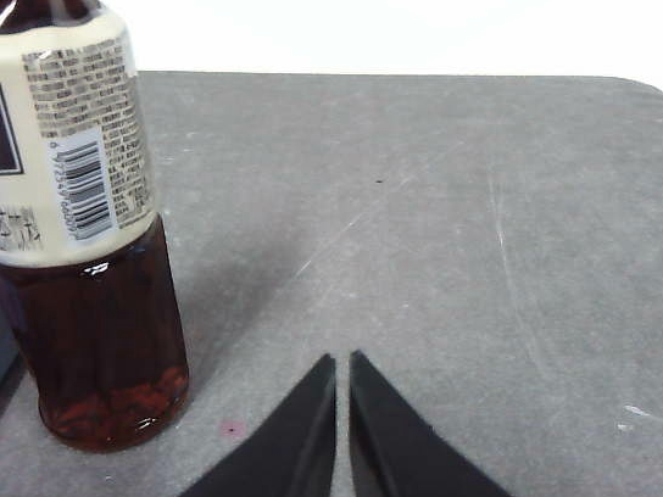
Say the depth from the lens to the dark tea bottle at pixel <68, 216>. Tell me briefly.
Looks like 17.5 cm.
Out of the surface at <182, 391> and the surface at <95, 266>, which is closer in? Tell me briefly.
The surface at <95, 266> is nearer.
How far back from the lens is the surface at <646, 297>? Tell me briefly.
Roughly 33.6 cm from the viewpoint.
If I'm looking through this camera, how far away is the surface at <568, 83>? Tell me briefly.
The surface at <568, 83> sits about 68.8 cm away.
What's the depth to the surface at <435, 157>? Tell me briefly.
I'd estimate 49.3 cm.
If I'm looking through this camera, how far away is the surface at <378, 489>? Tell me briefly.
8.6 cm, roughly.
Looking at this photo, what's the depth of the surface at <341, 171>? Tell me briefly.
Roughly 46.6 cm.
